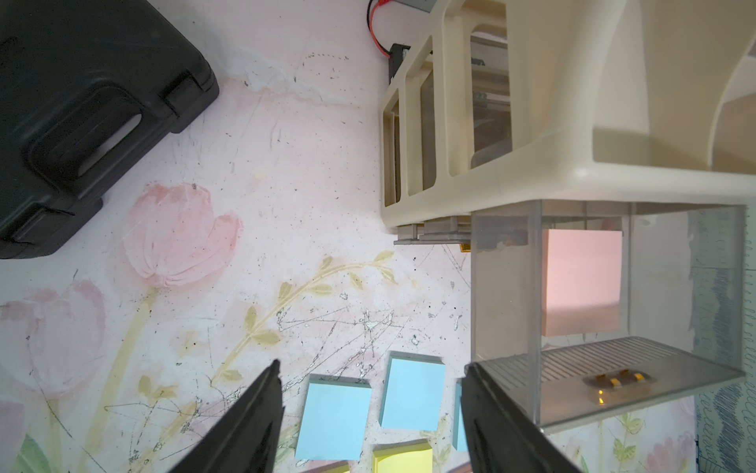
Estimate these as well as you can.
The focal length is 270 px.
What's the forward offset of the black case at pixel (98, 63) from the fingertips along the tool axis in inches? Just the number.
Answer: 7.7
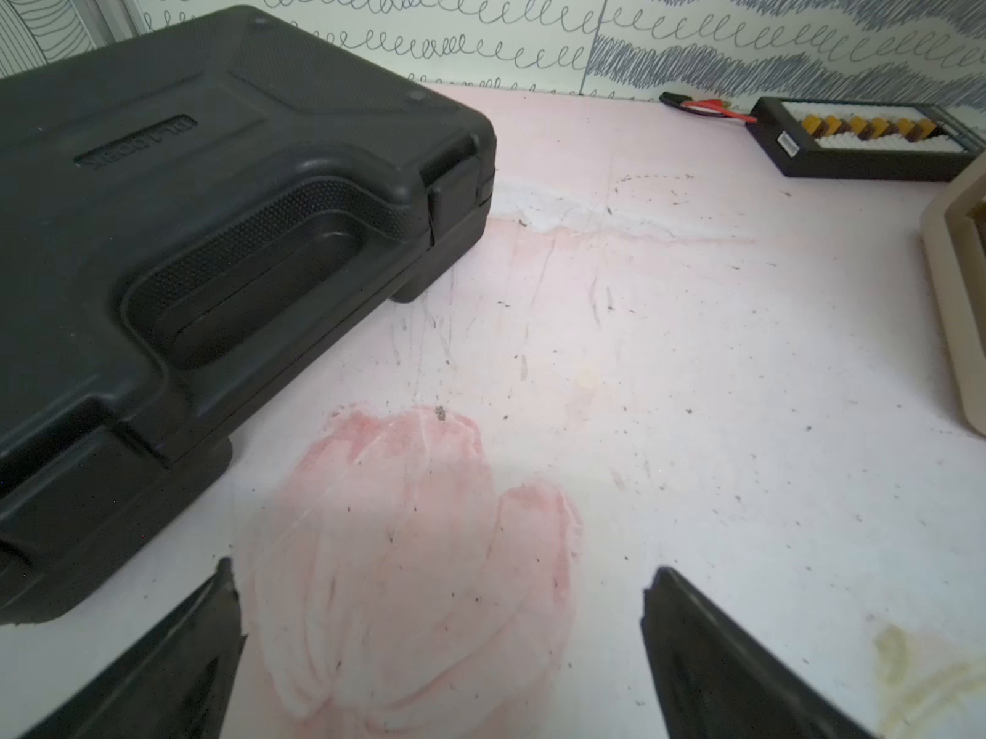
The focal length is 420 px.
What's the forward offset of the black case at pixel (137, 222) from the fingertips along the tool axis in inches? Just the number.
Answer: 3.0
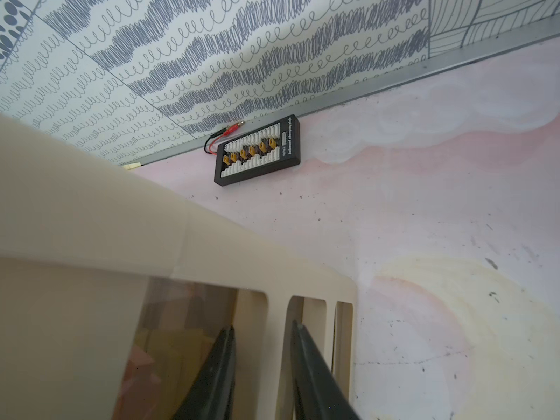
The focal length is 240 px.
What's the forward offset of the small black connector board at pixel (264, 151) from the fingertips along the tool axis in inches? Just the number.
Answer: 10.8
